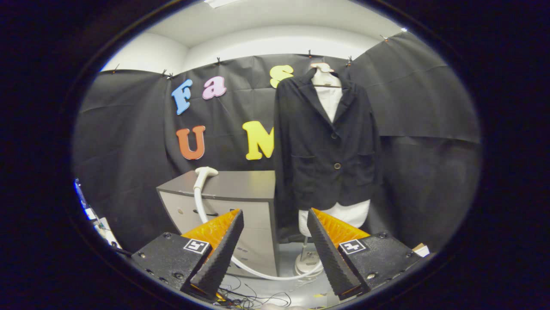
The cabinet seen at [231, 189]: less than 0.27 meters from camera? no
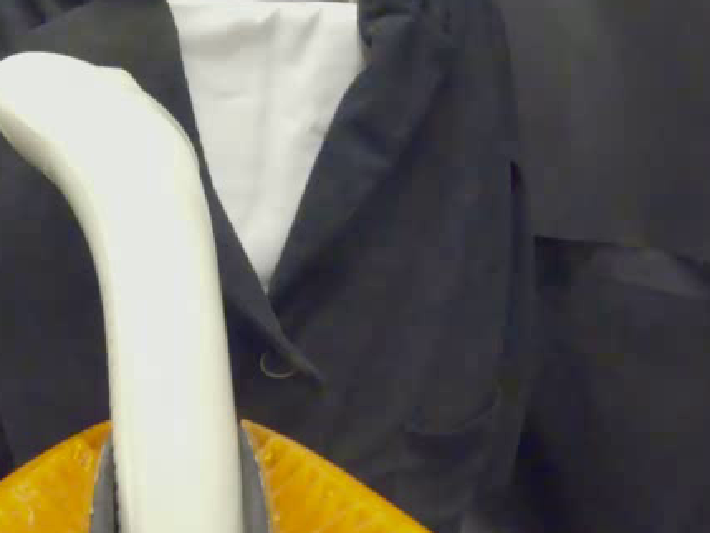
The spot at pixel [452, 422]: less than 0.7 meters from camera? yes
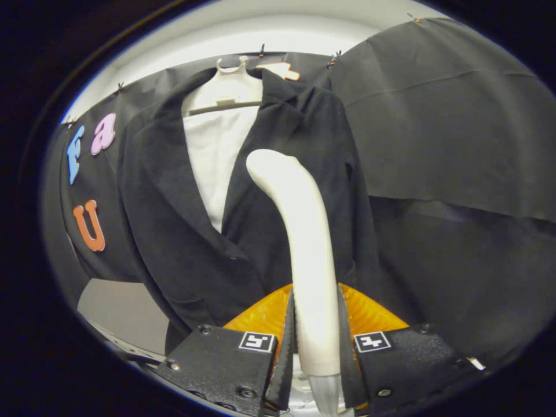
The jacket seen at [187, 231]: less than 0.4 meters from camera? yes
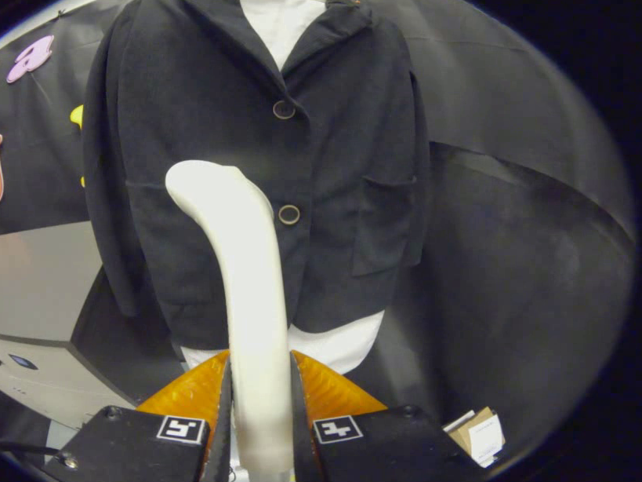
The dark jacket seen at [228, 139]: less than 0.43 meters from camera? yes
